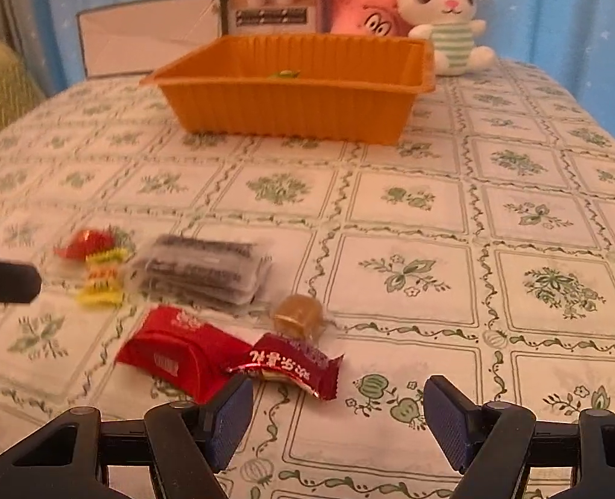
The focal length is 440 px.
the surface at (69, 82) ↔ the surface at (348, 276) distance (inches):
58.3
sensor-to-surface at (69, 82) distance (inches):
52.1
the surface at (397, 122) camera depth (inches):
15.0
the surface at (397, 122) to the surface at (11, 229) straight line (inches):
13.9
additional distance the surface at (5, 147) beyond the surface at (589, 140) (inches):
2.8
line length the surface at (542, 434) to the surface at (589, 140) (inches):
18.2
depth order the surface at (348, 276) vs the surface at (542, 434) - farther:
surface at (348, 276)
